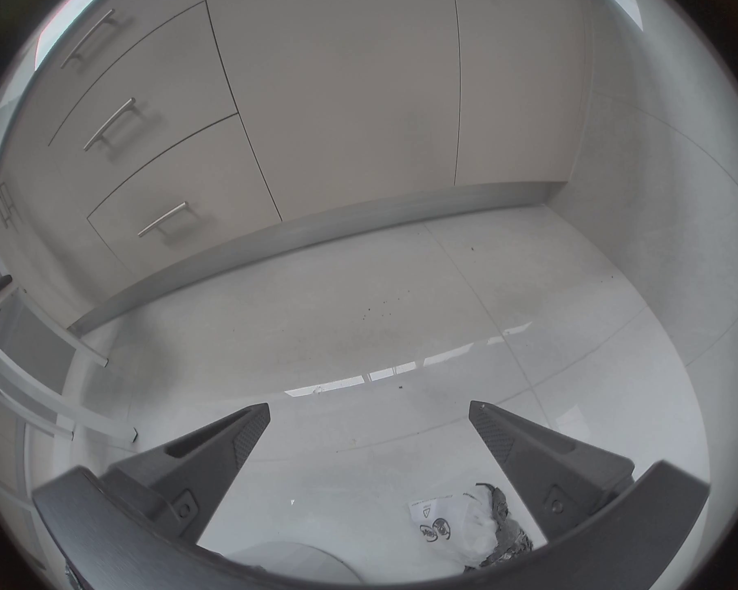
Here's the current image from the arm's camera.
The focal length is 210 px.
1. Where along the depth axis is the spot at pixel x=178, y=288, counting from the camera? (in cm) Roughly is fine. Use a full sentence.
The distance between the lens and the spot at pixel x=178, y=288 is 52 cm.
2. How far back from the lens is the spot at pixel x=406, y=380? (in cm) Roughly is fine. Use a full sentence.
Along the camera's viewing axis, the spot at pixel x=406, y=380 is 29 cm out.
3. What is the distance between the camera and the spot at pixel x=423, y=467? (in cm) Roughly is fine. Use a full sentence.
The camera is separated from the spot at pixel x=423, y=467 by 21 cm.
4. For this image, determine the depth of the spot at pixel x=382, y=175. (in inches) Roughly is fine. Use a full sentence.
The range from the camera to the spot at pixel x=382, y=175 is 15 in.
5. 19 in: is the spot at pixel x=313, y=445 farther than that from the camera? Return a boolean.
False
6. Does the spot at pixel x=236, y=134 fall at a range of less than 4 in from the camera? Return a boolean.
False
